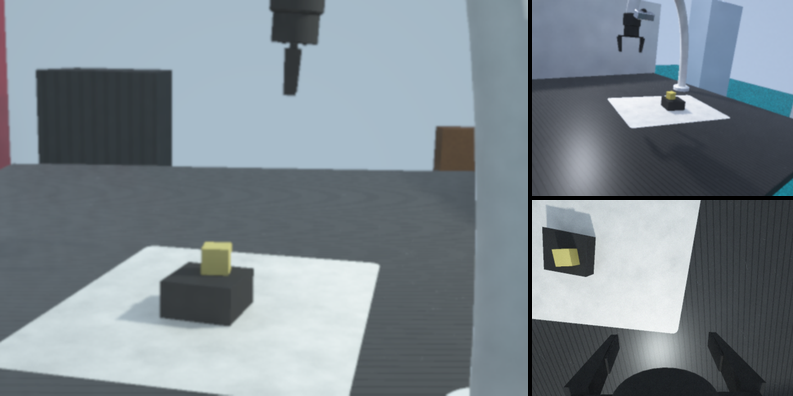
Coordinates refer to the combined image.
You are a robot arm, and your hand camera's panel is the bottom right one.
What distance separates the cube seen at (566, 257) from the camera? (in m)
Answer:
Estimated at 0.27 meters.
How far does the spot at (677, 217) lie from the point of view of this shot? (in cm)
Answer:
Approximately 31 centimeters.
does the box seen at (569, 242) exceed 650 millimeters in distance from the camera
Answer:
no
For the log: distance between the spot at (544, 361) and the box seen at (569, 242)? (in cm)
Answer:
Roughly 33 centimeters in a straight line.
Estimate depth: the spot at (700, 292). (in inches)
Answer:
Looks like 14 inches.
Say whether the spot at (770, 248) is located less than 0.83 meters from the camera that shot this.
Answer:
yes
